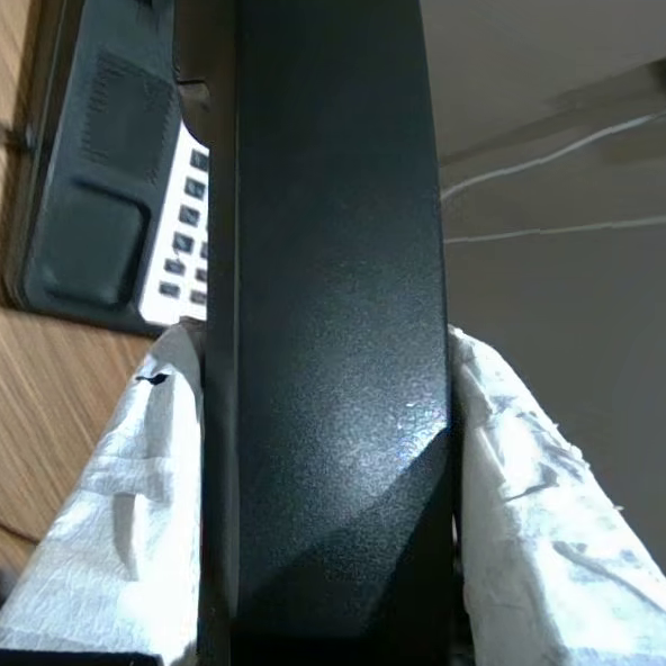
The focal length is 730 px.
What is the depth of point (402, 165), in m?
0.105
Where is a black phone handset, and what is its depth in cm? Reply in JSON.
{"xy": [331, 306], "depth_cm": 10.0}
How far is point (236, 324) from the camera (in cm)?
9.8
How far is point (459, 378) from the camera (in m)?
0.102
